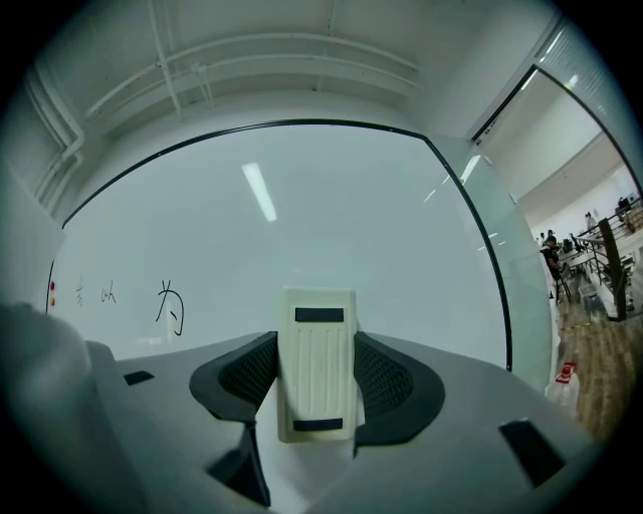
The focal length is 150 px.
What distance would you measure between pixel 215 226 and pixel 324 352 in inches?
5.93

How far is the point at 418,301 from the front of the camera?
0.126m

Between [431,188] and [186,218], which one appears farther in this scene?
[431,188]

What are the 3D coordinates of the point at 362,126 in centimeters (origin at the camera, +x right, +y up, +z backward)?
(7.6, 23.4, -21.6)

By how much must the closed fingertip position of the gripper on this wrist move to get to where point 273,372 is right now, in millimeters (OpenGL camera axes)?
(-26, -31, 15)

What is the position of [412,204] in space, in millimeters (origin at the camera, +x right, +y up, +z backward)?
(115, 66, -164)

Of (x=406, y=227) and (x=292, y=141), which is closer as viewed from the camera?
(x=406, y=227)

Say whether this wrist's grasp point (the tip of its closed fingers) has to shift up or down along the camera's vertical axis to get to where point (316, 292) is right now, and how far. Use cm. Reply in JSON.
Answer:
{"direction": "up", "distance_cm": 2.8}

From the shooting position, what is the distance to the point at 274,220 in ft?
0.463

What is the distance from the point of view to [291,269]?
127 mm

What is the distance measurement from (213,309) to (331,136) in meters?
0.269

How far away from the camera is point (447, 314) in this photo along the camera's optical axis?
12.4 cm

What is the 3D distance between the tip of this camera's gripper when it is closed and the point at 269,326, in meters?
0.033

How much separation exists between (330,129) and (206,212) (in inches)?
8.77

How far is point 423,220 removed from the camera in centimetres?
15.8

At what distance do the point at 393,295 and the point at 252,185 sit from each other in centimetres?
18.5

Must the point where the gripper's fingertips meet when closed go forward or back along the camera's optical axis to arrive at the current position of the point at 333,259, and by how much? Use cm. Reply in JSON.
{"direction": "forward", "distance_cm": 2.7}

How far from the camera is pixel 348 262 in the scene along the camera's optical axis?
133 millimetres

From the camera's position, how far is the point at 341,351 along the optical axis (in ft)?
0.309

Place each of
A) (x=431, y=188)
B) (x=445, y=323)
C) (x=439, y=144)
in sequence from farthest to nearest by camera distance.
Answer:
(x=439, y=144) → (x=431, y=188) → (x=445, y=323)

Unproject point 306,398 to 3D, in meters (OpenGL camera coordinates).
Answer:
(-0.009, -0.096, -0.081)

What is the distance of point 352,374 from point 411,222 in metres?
0.161

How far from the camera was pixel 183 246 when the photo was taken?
124 millimetres

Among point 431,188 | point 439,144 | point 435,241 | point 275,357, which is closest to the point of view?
point 275,357

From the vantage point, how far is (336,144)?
189 millimetres

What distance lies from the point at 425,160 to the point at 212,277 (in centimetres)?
34.8

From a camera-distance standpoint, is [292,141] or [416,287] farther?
[292,141]
